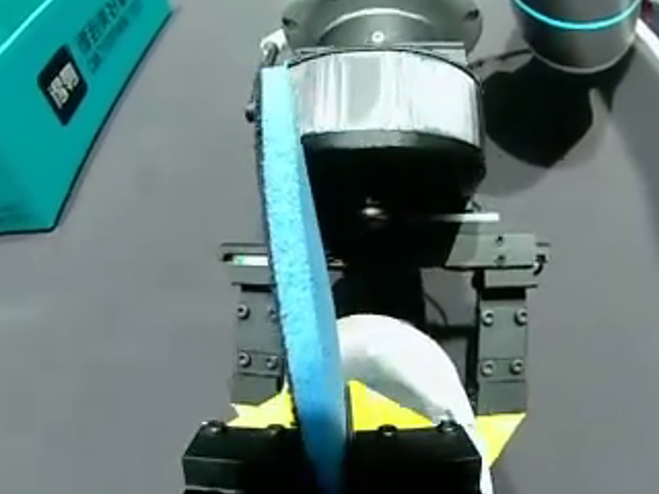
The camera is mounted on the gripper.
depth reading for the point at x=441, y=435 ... 8 centimeters
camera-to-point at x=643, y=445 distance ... 18 centimeters
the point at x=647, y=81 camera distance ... 34 centimeters
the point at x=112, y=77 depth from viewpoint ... 39 centimeters
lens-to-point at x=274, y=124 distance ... 10 centimeters
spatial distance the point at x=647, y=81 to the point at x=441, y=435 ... 45 centimeters
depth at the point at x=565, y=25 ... 21 centimeters
